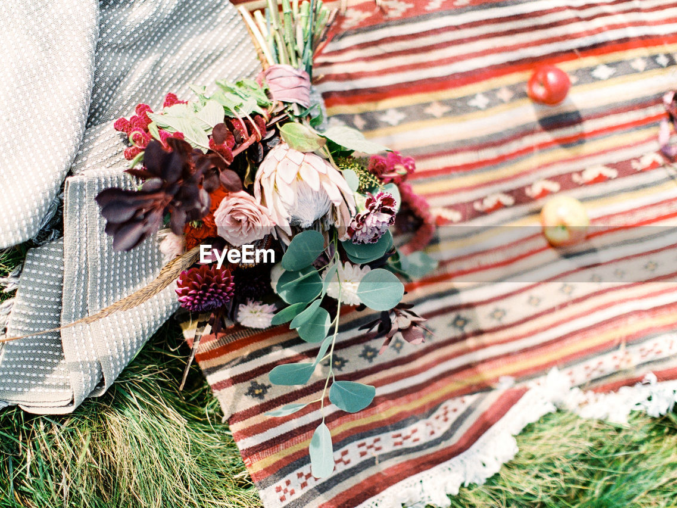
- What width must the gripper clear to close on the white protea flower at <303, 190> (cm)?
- Close to 12.0 cm.
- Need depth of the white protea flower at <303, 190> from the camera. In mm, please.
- 641 mm from the camera.
